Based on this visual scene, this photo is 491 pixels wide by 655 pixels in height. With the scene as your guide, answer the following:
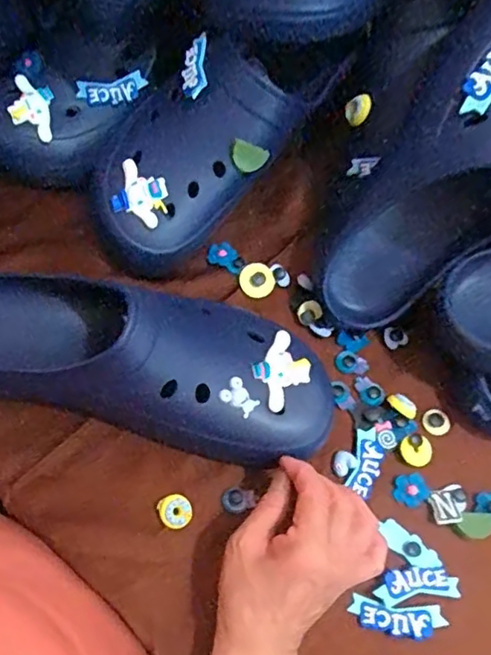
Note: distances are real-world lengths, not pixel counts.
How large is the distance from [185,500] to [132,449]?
5.8 centimetres

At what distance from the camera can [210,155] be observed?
0.461m

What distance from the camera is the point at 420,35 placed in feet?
1.646

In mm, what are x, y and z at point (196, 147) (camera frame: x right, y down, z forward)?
(-44, -135, 462)

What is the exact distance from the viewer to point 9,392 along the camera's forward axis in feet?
1.257

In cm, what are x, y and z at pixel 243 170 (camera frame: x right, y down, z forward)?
(-0.7, -11.8, 46.8)

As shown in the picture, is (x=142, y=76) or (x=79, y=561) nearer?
(x=79, y=561)

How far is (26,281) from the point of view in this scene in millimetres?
426

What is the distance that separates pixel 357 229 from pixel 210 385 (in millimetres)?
182

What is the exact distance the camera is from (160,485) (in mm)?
405

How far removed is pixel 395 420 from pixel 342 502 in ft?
0.394

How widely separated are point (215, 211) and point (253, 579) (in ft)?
0.931

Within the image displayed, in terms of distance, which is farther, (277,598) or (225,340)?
(225,340)

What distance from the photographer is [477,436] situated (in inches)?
19.10

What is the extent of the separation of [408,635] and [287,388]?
0.185 m

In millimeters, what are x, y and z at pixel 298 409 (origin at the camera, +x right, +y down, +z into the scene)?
(33, 60, 398)

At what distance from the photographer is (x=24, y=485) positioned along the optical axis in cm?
38.3

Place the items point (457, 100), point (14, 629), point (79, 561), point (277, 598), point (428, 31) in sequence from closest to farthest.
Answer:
1. point (14, 629)
2. point (277, 598)
3. point (79, 561)
4. point (457, 100)
5. point (428, 31)

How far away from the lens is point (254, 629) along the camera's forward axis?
31.8cm

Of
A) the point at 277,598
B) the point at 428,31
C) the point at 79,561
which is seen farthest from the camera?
the point at 428,31

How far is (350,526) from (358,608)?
74 mm

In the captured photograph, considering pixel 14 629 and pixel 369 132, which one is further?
pixel 369 132

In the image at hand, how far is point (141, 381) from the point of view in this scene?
1.176ft
